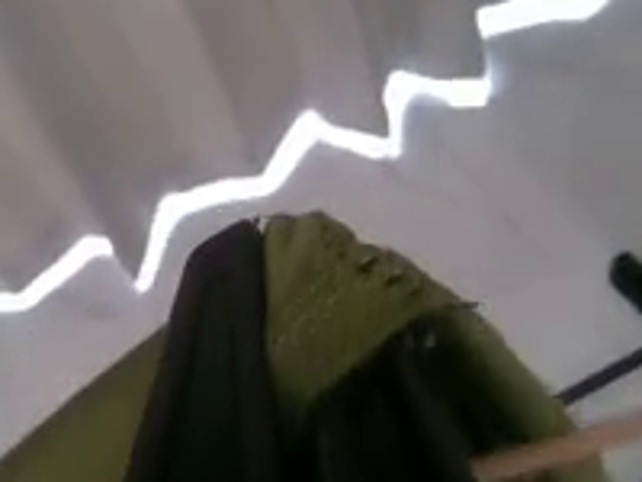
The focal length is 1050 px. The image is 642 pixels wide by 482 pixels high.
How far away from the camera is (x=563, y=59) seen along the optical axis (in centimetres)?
163.1

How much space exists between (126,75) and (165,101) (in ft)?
0.25

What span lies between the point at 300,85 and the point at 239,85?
0.342 feet

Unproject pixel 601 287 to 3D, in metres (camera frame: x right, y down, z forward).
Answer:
(0.357, 0.062, 1.400)

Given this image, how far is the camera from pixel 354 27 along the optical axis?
4.847ft

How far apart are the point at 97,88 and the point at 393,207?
18.05 inches

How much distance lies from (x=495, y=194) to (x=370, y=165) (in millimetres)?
191

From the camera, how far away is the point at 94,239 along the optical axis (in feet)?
5.05

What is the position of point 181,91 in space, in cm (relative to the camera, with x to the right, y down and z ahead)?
(-19.5, -20.5, 143.6)

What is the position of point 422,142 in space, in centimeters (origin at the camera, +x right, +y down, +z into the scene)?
(14.6, -14.4, 159.4)

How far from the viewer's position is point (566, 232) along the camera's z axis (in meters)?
1.45

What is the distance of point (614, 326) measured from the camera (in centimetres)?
136.2

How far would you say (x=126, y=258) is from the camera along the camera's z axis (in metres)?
1.54

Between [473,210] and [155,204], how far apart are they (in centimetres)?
46.2

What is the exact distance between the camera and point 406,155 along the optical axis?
1.58 metres

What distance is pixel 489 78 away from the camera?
1.64 meters

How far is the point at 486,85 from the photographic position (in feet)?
5.33
